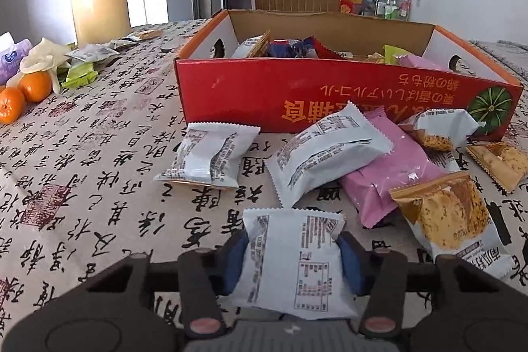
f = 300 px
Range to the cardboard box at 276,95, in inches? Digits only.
9.1

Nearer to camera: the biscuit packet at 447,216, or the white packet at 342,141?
biscuit packet

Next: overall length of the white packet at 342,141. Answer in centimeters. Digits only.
7.7

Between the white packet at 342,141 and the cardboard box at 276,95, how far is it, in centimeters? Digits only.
7.5

